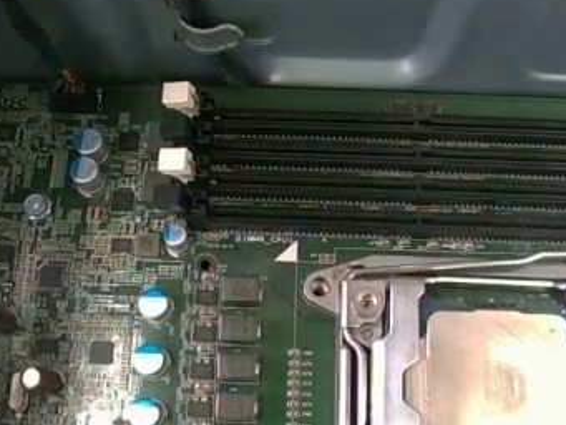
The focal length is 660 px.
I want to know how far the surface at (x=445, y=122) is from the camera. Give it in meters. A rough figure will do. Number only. 0.20
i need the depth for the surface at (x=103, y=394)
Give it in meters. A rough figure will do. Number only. 0.17
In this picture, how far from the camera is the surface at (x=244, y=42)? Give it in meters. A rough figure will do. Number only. 0.19
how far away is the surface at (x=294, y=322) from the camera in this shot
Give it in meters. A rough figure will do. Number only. 0.18
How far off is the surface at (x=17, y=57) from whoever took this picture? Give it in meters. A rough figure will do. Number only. 0.19
